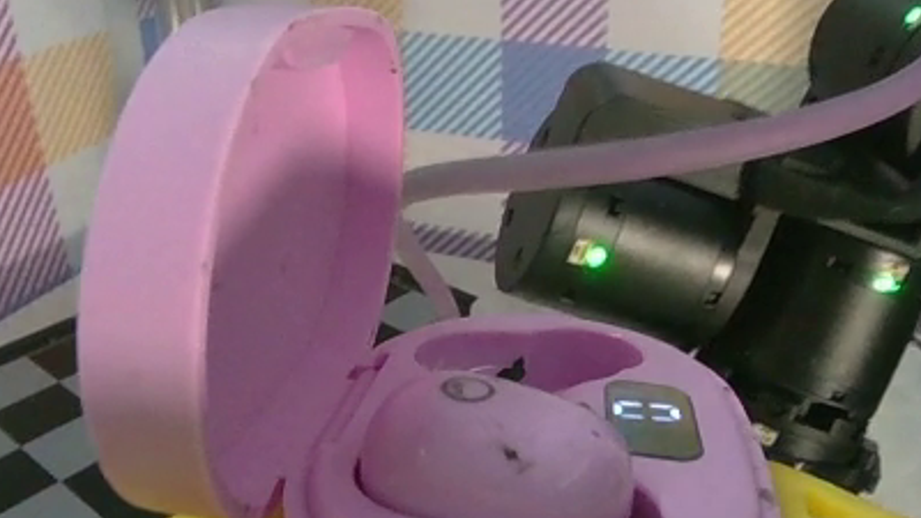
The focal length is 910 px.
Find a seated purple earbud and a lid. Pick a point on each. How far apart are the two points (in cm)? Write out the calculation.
Seated purple earbud: at (507, 461), depth ≈ 6.4 cm
Lid: at (282, 127), depth ≈ 8.2 cm
Difference across the image ≈ 3.3 cm
Depth difference = 8.2 − 6.4 = 1.8 cm
Straight-line distance = √(difference across the image² + depth difference²) = √(3.3² + 1.8²) = 3.8 cm
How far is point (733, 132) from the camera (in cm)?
22.2
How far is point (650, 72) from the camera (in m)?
0.714
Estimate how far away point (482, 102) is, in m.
0.769
